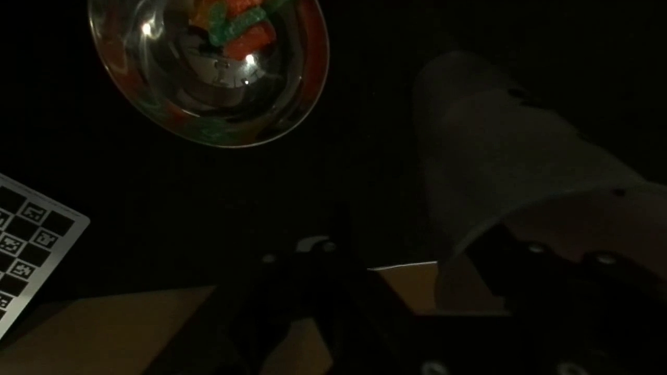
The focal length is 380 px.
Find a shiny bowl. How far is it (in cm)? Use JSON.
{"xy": [208, 103], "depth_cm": 23.3}
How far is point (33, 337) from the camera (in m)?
0.397
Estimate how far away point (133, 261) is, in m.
0.386
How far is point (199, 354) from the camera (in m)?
0.080
